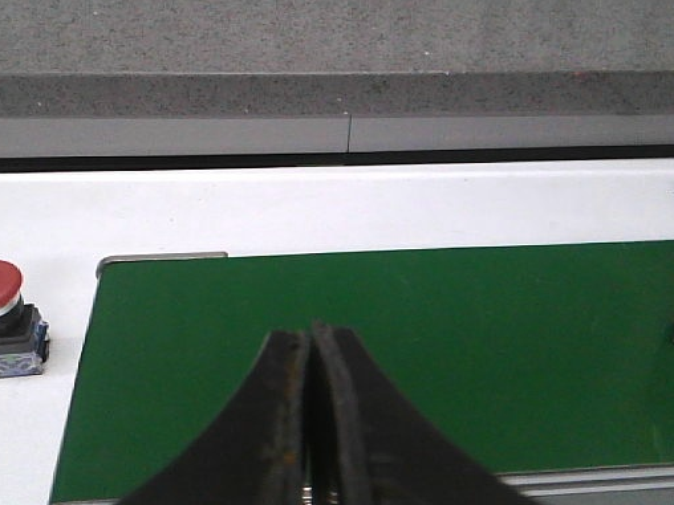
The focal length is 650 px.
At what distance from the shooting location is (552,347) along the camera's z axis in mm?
367

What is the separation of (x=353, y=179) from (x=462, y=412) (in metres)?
0.29

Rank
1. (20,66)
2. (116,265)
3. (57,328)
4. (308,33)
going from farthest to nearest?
(308,33), (20,66), (57,328), (116,265)

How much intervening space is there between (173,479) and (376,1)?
0.62 metres

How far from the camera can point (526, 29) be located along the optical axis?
0.59 m

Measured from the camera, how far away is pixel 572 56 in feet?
1.82

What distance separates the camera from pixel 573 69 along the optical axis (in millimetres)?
539

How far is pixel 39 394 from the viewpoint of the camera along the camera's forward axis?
409mm

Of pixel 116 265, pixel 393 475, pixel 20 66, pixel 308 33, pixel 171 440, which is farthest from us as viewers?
pixel 308 33

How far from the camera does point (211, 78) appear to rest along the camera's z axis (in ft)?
1.69

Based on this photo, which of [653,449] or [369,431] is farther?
[653,449]

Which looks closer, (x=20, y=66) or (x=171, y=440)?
(x=171, y=440)

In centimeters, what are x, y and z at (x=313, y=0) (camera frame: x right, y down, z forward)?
(-2.2, -24.3, 61.9)

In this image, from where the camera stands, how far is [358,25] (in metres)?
0.58

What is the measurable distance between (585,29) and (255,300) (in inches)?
16.28

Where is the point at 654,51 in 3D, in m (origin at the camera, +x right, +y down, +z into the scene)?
(0.270, -0.172, 0.565)

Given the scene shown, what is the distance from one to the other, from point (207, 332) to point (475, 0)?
0.45m

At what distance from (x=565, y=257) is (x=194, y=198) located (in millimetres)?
300

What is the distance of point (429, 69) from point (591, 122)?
16.6cm

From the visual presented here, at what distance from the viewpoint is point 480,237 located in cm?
53.1

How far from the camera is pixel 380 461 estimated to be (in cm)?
7.2

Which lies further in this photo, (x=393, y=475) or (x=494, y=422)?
(x=494, y=422)

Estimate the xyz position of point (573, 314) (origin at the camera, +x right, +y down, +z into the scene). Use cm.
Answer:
(13.6, 3.5, 38.5)
